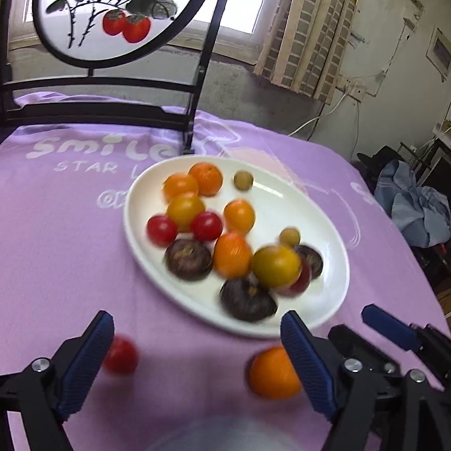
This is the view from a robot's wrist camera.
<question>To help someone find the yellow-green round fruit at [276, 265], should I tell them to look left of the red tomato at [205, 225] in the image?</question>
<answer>No</answer>
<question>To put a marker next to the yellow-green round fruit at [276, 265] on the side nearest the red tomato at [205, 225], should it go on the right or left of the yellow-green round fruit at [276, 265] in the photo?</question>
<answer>Left</answer>
